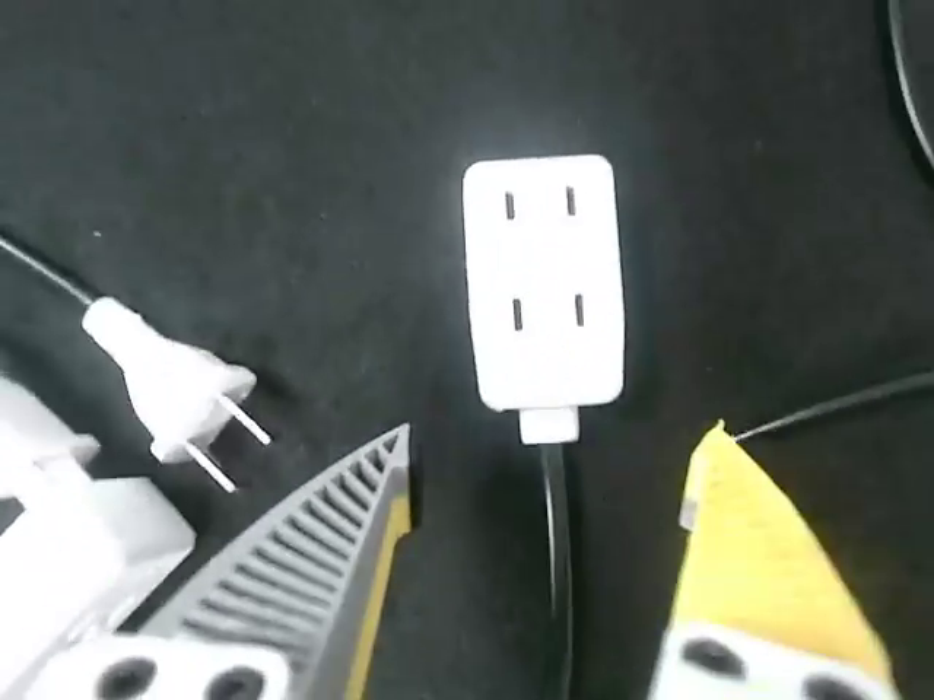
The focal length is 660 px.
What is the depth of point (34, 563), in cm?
11.9
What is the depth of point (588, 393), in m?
0.13
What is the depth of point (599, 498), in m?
0.14
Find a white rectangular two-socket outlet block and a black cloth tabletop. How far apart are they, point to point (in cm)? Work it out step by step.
White rectangular two-socket outlet block: at (543, 285), depth ≈ 13.0 cm
Black cloth tabletop: at (759, 118), depth ≈ 14.9 cm
Offset in the image plane ≈ 6.4 cm
Depth offset = 14.9 − 13.0 = 1.9 cm
Total distance = √(offset in the image plane² + depth offset²) = √(6.4² + 1.9²) = 6.7 cm
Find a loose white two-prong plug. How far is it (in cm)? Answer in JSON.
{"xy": [171, 393], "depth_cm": 13.5}
